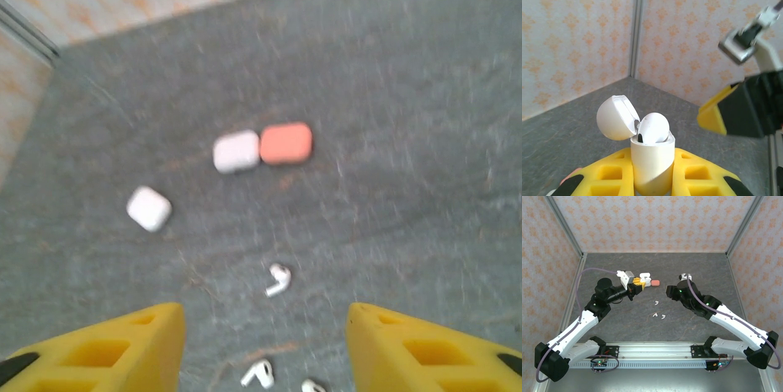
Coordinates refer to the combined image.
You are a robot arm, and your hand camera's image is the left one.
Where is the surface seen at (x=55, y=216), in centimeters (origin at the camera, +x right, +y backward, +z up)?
(-31.2, -50.0, -3.1)

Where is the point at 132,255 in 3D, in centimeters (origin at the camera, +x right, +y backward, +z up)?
(-16.2, -41.5, -7.4)

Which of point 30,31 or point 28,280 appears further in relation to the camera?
point 30,31

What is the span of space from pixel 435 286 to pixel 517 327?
6.0cm

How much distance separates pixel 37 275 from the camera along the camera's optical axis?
0.467 metres

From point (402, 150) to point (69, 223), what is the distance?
18.06 inches

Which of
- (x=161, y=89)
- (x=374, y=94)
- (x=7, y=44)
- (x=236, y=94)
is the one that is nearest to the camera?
(x=374, y=94)

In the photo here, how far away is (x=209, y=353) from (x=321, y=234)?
0.164 meters

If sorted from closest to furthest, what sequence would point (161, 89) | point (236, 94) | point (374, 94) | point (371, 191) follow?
1. point (371, 191)
2. point (374, 94)
3. point (236, 94)
4. point (161, 89)

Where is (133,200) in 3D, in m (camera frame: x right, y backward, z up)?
(-0.163, -0.423, -0.006)

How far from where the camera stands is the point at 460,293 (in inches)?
10.57

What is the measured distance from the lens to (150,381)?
0.224ft

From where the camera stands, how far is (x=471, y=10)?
0.364 meters

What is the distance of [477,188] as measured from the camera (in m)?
0.293

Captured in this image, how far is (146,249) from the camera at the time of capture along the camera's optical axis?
41.0 cm

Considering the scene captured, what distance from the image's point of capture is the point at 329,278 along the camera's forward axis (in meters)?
0.314

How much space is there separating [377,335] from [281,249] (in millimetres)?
273

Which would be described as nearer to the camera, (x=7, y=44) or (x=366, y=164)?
(x=366, y=164)

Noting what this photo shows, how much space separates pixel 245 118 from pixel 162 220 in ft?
0.547

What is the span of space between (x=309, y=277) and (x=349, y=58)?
269mm

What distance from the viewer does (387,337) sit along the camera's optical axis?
69 mm

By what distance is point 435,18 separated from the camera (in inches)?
14.90

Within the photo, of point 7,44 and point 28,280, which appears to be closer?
point 28,280
